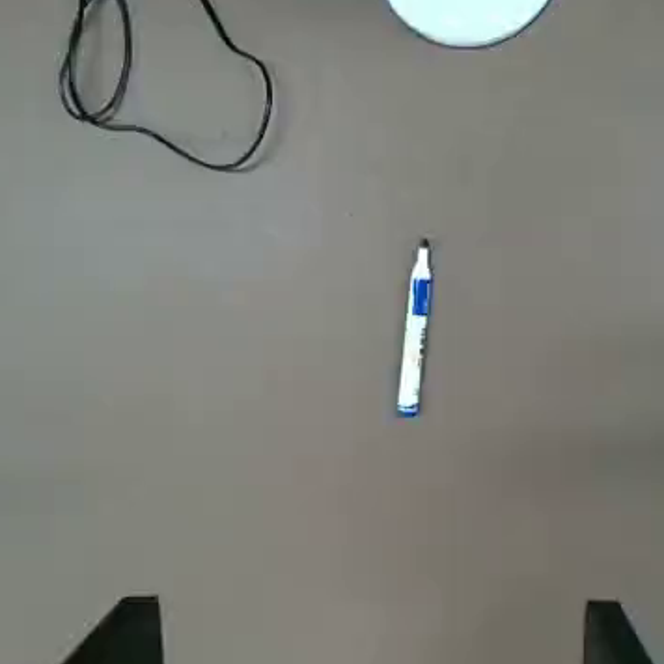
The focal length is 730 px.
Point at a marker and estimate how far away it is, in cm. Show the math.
Position in the image: (413, 331)
Opposite edges: (407, 417), (425, 241)
Size in the image = √((425 − 407)² + (417 − 241)²) = 177 px
Real size ≈ 13.7 cm
Depth = focal length × real size ÷ size in the image = 730 × 13.7 ÷ 177 = 56.5 cm
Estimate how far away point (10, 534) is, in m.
0.605
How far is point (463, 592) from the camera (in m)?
0.595
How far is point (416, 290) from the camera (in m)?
0.556
